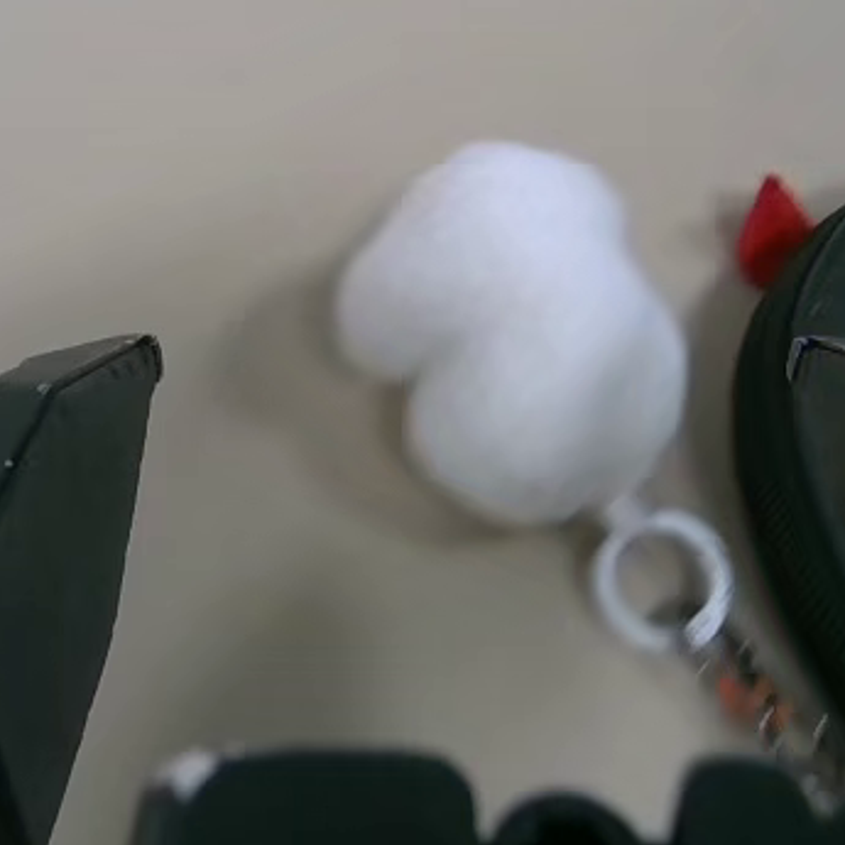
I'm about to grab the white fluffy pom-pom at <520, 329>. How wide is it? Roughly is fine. 5 centimetres.
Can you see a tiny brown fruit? No.
